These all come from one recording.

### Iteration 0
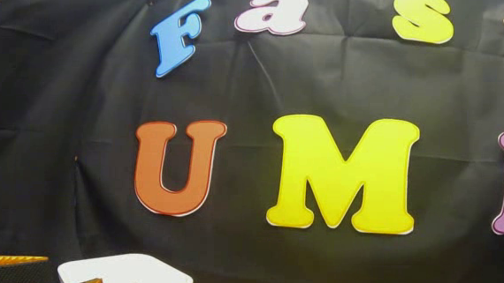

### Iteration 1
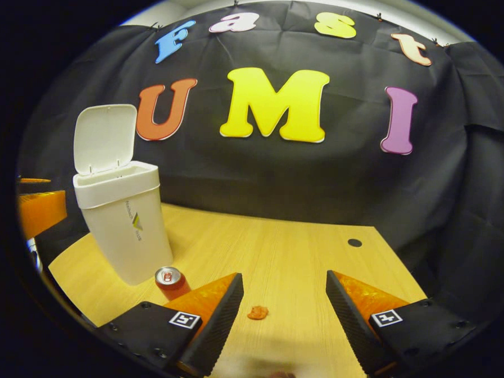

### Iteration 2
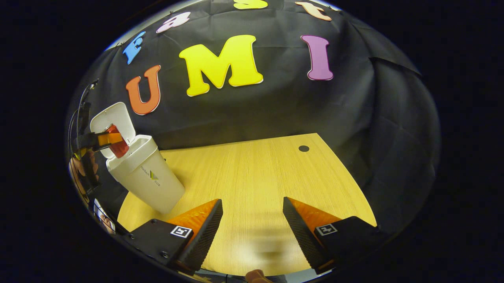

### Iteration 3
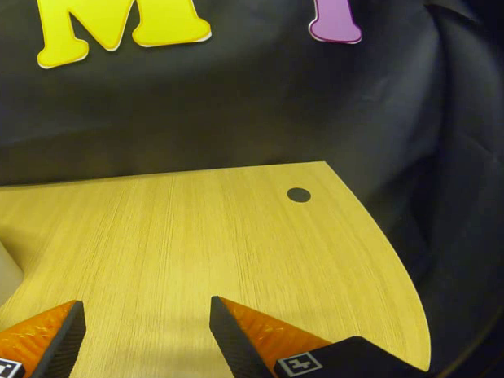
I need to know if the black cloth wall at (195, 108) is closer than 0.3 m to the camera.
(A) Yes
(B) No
B
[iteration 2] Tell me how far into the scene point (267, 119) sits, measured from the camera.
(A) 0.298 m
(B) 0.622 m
B
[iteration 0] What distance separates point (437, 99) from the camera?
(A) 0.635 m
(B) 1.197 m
A
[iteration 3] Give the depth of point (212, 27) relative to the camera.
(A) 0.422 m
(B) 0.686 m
A
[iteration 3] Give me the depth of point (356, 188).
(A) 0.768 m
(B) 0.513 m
A
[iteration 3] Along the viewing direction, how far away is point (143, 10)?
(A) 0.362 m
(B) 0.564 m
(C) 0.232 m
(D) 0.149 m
A
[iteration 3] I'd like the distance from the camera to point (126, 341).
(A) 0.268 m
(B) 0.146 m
A
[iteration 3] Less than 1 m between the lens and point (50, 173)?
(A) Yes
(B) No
A
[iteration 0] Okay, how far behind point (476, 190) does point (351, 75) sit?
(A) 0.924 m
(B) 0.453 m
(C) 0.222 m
C
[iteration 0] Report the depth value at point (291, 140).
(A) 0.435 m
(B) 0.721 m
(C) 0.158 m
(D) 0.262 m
B
